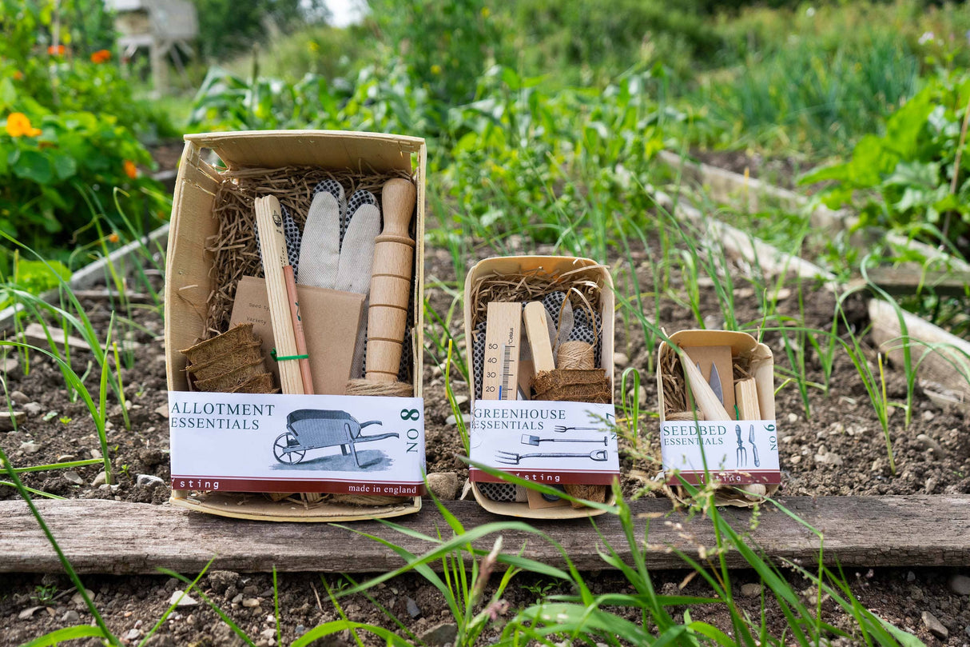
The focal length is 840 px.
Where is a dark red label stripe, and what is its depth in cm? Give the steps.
Location: (296, 485)
Opposite edges: (172, 482), (424, 489)
Apparent size = √((424 - 172)² + (489 - 482)²) = 252 px
Actual size ≈ 14.8 cm
Distance from the camera = focal length · actual size / apparent size = 840 · 14.8 / 252 = 49.3 cm
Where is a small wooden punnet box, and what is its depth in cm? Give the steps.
Location: (203, 273)
Opposite edges: (255, 518), (281, 130)
Apparent size = √((281 - 255)² + (518 - 130)²) = 389 px
Actual size ≈ 25.1 cm
Distance from the camera = focal length · actual size / apparent size = 840 · 25.1 / 389 = 54.2 cm
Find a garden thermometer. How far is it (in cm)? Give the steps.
Location: (502, 352)
Opposite edges: (498, 399), (504, 302)
Apparent size = √((504 - 498)² + (399 - 302)²) = 97 px
Actual size ≈ 6.2 cm
Distance from the camera = focal length · actual size / apparent size = 840 · 6.2 / 97 = 53.7 cm
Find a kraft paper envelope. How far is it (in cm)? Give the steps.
Location: (318, 329)
Opposite edges: (236, 289), (353, 353)
Apparent size = √((353 - 236)² + (353 - 289)²) = 133 px
Actual size ≈ 8.8 cm
Distance from the camera = focal length · actual size / apparent size = 840 · 8.8 / 133 = 55.6 cm
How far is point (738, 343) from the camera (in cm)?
55.7
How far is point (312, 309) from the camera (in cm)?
55.3
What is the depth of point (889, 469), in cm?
59.7
